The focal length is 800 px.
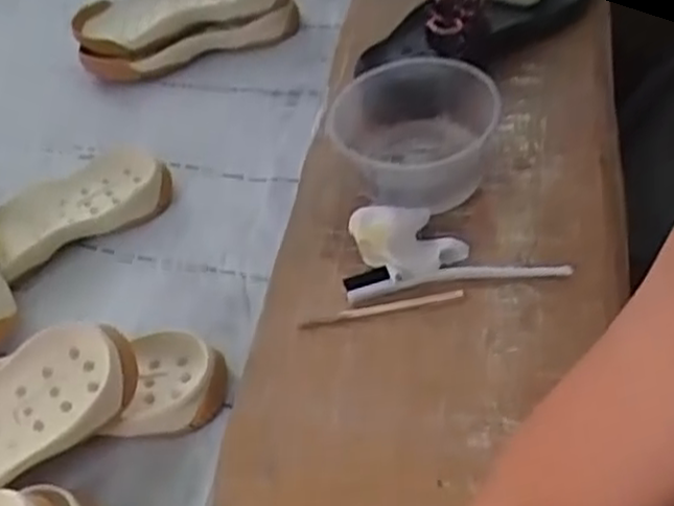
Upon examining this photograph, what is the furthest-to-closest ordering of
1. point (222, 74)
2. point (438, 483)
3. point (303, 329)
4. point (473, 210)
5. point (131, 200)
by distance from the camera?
point (222, 74) → point (131, 200) → point (473, 210) → point (303, 329) → point (438, 483)

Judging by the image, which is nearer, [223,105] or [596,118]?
[596,118]

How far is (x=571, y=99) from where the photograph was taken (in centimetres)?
73.0

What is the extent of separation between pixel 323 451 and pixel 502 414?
0.400 ft

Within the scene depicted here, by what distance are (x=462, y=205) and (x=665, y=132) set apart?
61.0 centimetres

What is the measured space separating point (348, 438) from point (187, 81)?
52.7 cm

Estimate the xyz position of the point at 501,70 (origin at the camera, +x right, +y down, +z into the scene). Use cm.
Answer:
(15.5, -17.3, 74.8)

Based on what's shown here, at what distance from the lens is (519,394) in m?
0.54

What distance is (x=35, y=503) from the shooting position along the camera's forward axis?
51.0 cm

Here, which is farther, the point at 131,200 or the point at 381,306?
the point at 131,200

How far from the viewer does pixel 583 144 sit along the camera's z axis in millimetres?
692

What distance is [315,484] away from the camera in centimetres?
51.7

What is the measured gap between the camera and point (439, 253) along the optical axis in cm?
61.4

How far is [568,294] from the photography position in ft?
1.94

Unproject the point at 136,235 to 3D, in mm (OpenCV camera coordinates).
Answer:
(-183, -16, 739)

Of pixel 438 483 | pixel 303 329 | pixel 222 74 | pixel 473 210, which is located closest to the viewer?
pixel 438 483

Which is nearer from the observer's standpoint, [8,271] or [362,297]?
[362,297]

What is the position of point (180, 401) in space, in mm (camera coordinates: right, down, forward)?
(-113, 108, 583)

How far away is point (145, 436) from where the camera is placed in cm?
58.5

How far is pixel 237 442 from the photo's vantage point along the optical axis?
21.32 inches

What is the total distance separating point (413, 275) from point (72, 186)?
34.9 centimetres

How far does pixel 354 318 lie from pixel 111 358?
17.6 cm

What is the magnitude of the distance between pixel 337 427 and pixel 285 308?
103 millimetres
